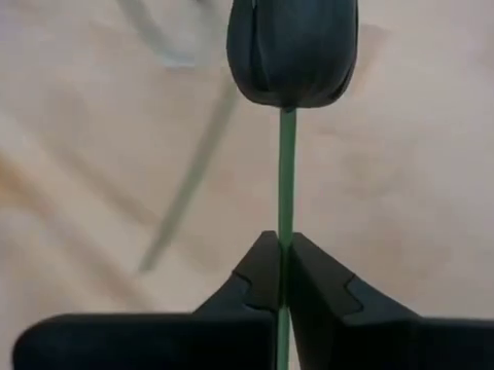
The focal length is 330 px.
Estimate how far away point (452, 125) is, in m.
0.18
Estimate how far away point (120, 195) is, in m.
0.25
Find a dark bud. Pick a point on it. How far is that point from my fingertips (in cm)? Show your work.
Where the fingertips would meet: pixel (288, 243), depth ≈ 10.9 cm
Dark bud: pixel (292, 36), depth ≈ 7.8 cm
Forward = object depth − fingertip depth = 7.8 − 10.9 = -3.1 cm
Right of the fingertips ≈ -0.2 cm
Down from the fingertips ≈ -5.4 cm
Distance = √(forward² + right² + down²) = √((-3.1)² + (-0.2)² + (-5.4)²) = 6.2 cm
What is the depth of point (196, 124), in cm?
23.9
